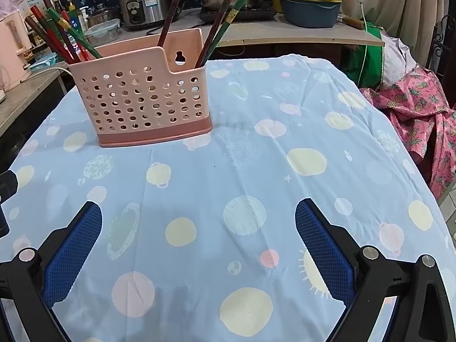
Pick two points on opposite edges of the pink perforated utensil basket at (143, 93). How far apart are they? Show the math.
True size ≈ 15.9 cm
Edge pixels: (133, 38), (151, 143)
Size in pixels = sqrt((151 - 133)^2 + (143 - 38)^2) = 107 px
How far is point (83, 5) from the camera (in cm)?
110.2
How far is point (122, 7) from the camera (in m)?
0.858
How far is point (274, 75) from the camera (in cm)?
48.5
